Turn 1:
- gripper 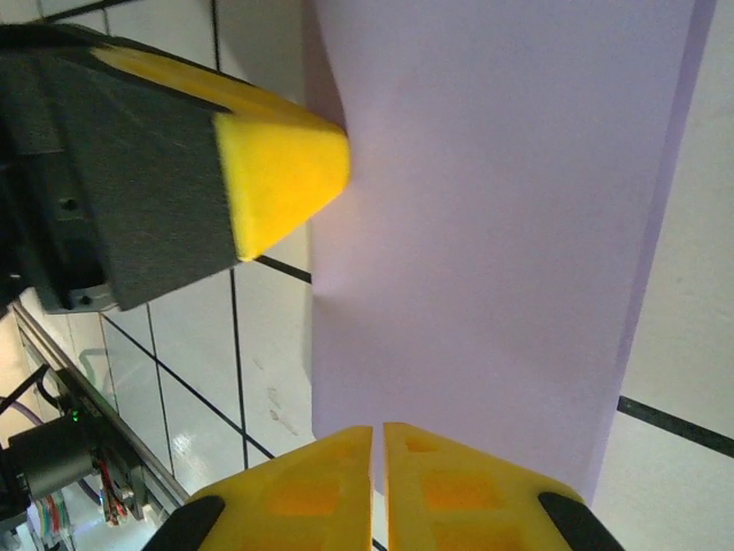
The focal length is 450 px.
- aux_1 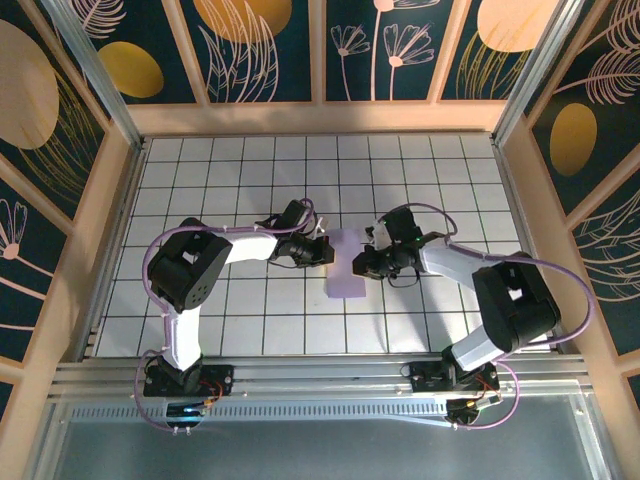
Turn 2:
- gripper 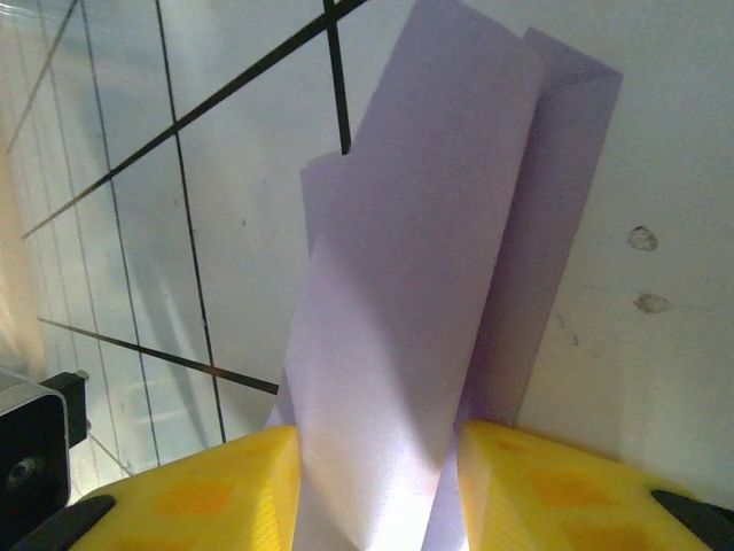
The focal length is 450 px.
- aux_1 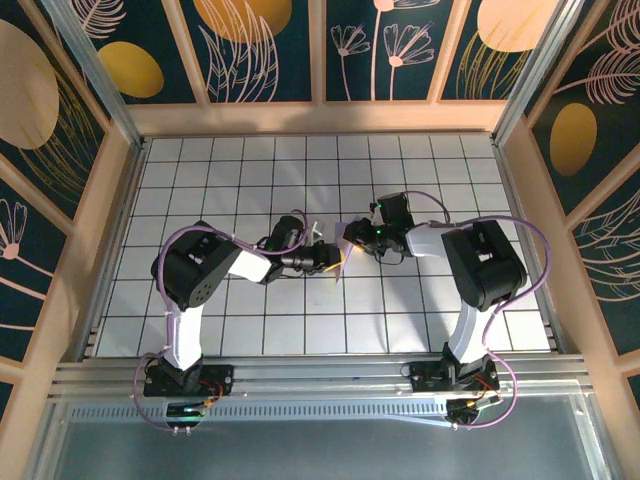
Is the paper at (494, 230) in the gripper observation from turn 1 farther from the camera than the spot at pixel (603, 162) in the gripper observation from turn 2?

Yep.

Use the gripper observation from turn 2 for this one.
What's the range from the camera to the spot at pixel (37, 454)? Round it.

5 inches.

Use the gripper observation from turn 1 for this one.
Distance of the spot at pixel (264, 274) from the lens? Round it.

7 inches.

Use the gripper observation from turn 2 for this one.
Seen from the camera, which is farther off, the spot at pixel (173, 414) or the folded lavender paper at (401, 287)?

The spot at pixel (173, 414).

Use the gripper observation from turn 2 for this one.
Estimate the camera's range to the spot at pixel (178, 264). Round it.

8 inches.

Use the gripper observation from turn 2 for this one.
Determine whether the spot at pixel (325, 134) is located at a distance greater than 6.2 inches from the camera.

Nope.

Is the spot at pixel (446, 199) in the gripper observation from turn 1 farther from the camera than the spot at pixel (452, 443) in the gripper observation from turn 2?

Yep.

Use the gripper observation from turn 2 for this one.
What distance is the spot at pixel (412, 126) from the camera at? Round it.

3 inches.

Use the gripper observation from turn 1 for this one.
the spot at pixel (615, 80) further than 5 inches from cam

Nope.

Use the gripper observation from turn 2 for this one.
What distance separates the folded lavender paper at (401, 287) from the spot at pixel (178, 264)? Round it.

6 inches.

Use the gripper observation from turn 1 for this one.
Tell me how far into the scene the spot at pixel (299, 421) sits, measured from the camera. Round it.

8 inches.

